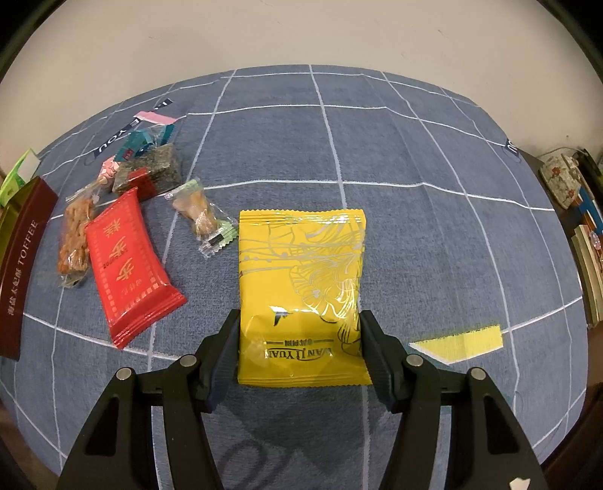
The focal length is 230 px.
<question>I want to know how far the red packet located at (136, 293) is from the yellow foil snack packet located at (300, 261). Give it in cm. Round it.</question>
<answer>10 centimeters.</answer>
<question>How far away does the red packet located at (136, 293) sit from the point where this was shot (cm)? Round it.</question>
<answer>12 centimeters.</answer>
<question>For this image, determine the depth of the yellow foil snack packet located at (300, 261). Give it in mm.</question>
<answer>118 millimeters.</answer>
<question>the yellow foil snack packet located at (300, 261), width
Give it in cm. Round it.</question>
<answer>6 centimeters.</answer>
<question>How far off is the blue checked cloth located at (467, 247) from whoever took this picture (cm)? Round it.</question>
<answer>15 centimeters.</answer>
